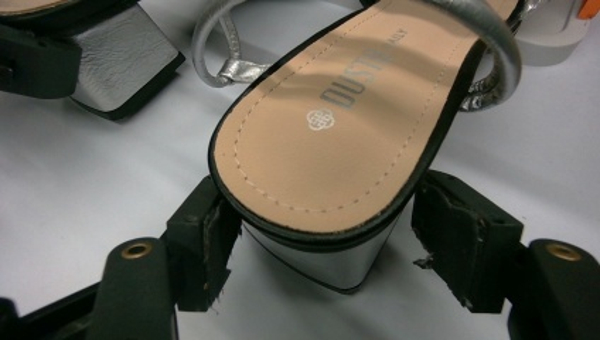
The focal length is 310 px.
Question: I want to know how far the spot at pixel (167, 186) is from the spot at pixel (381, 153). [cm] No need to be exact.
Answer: approximately 10cm

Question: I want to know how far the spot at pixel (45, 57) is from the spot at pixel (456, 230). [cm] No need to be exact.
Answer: approximately 14cm

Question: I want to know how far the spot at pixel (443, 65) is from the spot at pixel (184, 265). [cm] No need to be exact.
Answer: approximately 8cm

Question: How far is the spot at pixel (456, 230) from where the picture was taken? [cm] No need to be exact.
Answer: approximately 7cm

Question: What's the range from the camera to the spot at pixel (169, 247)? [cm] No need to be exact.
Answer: approximately 6cm

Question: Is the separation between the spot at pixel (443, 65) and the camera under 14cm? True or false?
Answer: true

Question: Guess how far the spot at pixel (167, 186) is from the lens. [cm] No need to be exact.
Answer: approximately 13cm

